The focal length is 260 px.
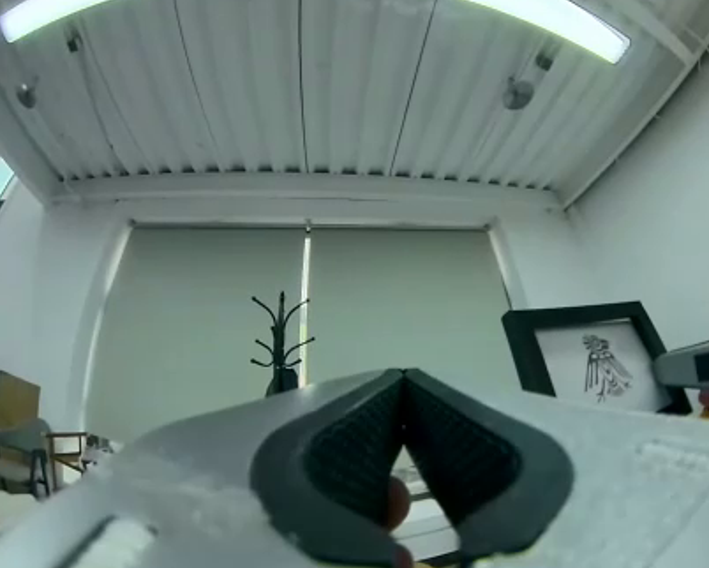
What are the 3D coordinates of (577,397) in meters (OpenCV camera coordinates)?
(0.152, 0.089, 0.147)

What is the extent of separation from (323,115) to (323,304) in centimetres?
137.0

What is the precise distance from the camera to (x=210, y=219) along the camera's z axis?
216.3 centimetres

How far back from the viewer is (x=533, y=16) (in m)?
0.624

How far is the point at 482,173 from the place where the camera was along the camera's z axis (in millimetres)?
2098

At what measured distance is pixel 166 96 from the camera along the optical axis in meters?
1.368

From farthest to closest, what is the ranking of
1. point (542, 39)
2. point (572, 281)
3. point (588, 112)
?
point (572, 281)
point (588, 112)
point (542, 39)

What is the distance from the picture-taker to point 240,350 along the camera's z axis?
73.94 inches

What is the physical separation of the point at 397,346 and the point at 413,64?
1.909 metres

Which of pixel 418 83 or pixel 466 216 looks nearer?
pixel 418 83

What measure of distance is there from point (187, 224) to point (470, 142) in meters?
2.544

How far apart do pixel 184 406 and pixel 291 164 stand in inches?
78.17

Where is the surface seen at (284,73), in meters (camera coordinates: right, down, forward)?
(-0.472, -1.254, 1.296)

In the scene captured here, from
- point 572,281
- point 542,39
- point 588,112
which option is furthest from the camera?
point 572,281

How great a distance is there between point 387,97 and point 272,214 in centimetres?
131.8

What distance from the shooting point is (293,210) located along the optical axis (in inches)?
85.74

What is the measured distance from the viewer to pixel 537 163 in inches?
75.70

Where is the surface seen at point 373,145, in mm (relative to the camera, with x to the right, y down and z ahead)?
(124, -1059, 1848)

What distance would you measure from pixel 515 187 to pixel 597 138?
92.5cm

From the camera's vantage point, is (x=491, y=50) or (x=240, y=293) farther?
(x=240, y=293)

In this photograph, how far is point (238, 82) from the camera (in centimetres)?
133.3

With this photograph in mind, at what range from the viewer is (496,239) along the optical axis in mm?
2245

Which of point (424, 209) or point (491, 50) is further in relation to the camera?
point (424, 209)
